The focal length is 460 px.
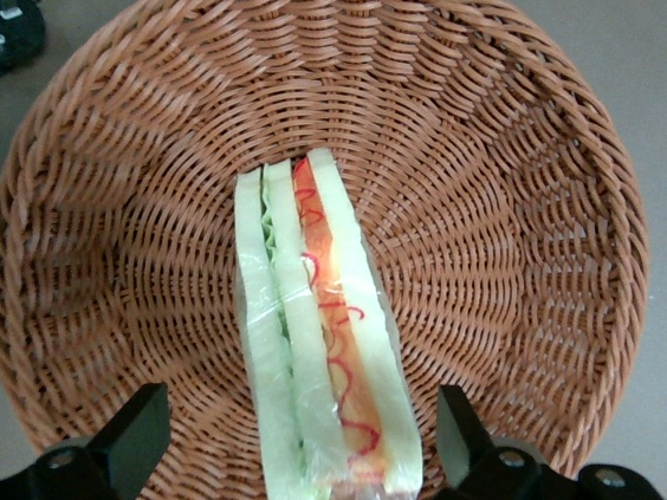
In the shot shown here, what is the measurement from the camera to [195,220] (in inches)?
9.17

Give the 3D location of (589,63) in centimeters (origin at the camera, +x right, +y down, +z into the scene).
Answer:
(14.4, -10.5, 25.3)

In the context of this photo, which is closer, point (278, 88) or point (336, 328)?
point (336, 328)

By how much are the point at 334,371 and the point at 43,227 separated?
14.3 centimetres

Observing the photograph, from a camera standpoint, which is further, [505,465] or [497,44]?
[497,44]

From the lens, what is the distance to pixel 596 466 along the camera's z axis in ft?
0.33

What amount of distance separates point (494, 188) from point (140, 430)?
0.20 m

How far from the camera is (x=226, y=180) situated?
0.23m

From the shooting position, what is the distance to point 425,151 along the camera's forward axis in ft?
0.77

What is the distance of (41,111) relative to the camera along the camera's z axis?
184mm

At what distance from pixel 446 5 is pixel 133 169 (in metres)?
0.16

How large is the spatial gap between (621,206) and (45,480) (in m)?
0.23

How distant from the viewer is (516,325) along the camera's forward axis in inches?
9.98

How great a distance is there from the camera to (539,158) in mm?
222

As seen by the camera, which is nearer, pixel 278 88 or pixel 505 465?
pixel 505 465

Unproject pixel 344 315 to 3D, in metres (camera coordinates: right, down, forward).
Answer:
(0.004, 0.024, 0.167)

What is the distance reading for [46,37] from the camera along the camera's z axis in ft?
0.75
